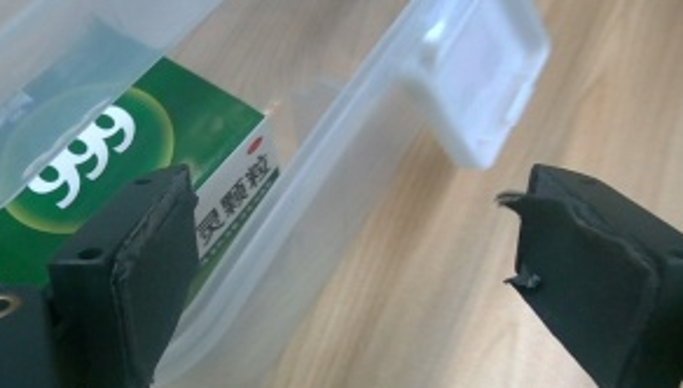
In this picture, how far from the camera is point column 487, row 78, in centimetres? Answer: Looks like 19.3 cm.
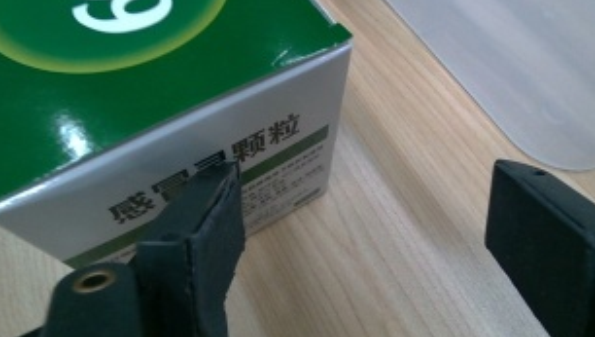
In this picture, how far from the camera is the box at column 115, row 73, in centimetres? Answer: Looks like 8.0 cm.
